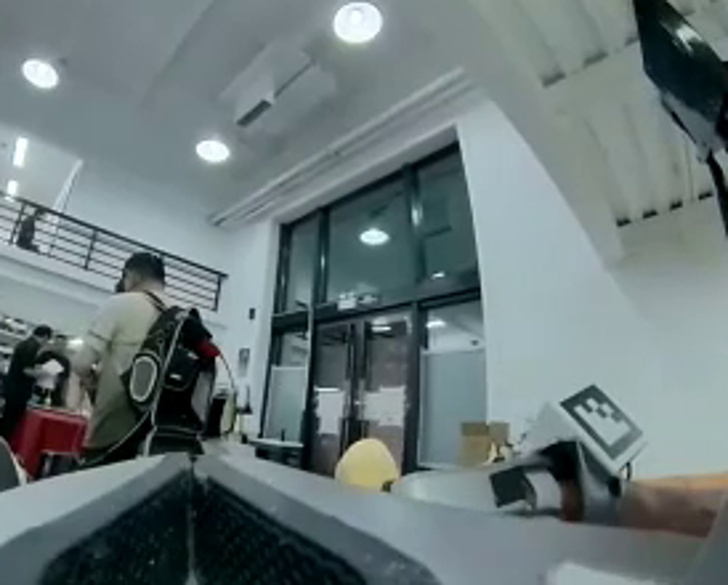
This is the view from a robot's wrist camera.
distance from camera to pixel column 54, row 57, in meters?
4.07

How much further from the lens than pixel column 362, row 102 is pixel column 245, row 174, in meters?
1.51

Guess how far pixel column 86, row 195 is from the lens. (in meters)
5.62

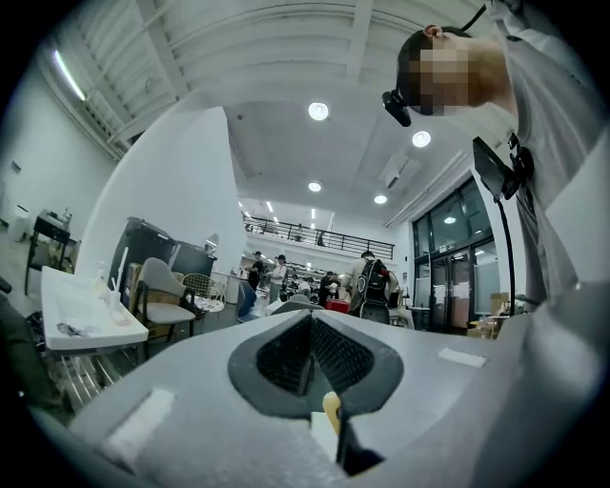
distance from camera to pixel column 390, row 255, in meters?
6.25

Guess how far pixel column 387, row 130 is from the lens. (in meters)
3.54

